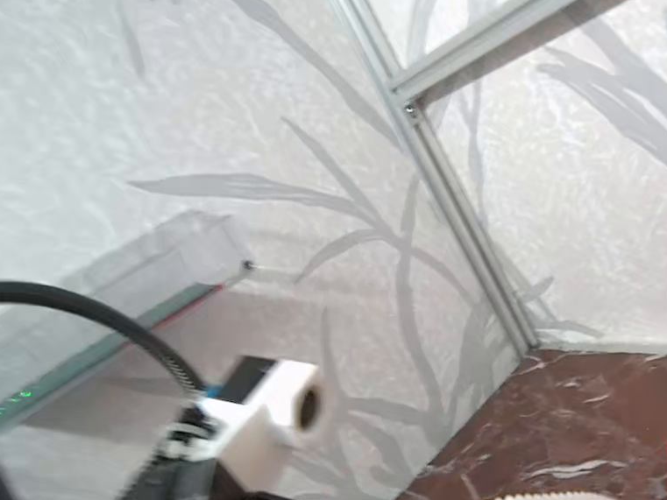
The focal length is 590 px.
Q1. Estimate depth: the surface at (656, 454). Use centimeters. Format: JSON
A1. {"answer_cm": 49.1}

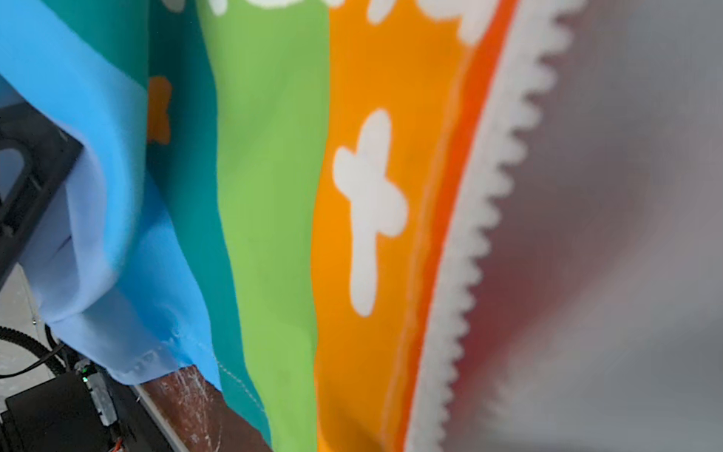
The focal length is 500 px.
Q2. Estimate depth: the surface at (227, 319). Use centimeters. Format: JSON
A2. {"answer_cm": 14.9}

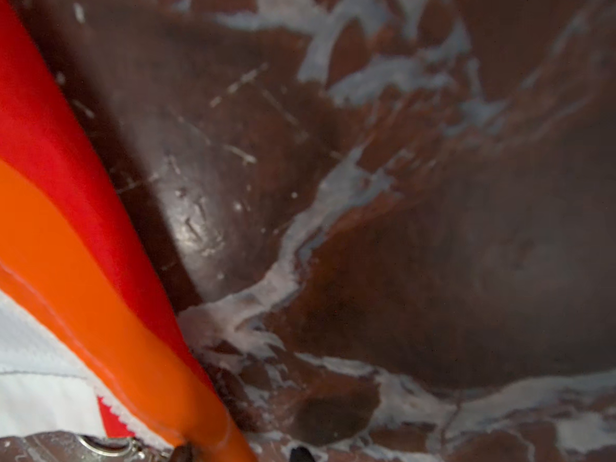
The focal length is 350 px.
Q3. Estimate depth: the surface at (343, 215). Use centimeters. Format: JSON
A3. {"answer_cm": 6.9}

